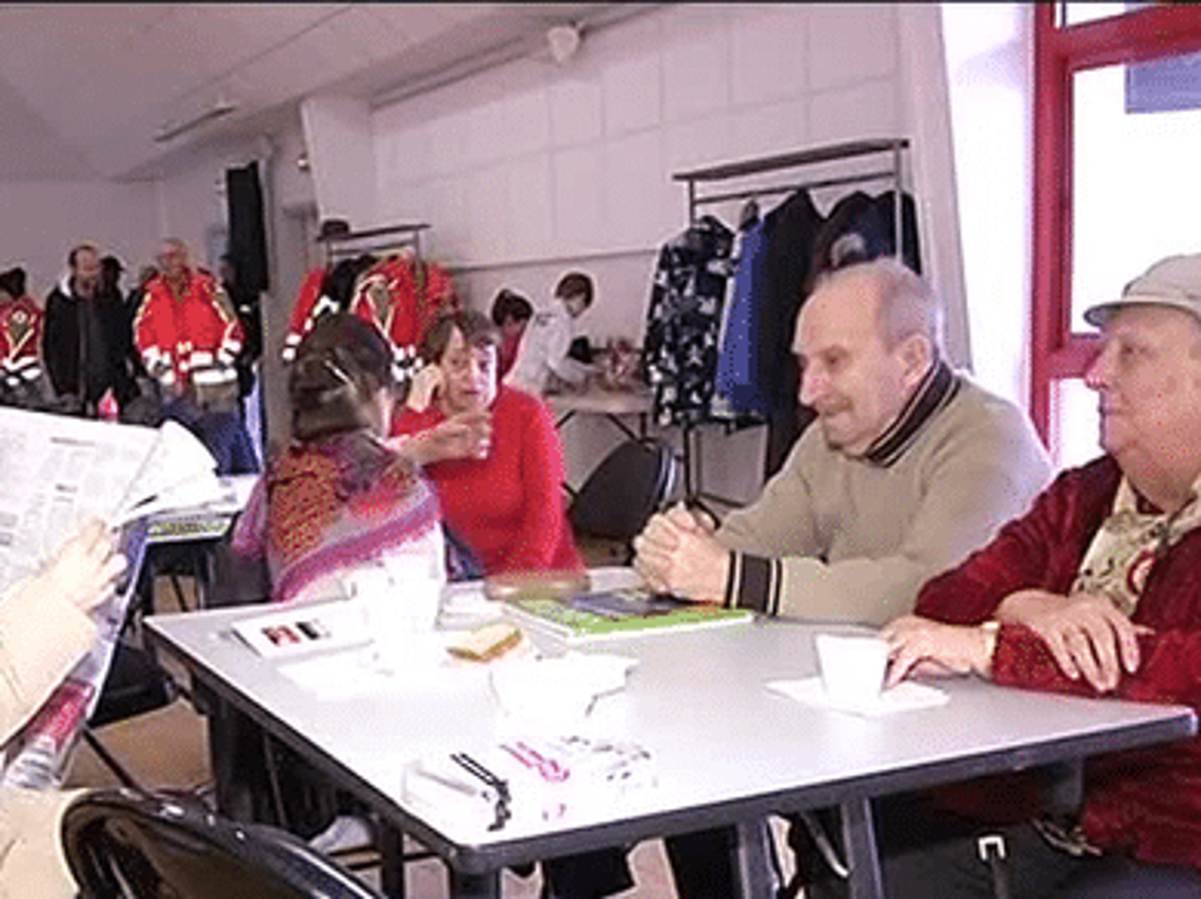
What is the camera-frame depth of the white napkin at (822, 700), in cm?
167.0
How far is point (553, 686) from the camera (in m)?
1.560
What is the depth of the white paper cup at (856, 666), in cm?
161.8
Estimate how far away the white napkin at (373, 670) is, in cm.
184.2
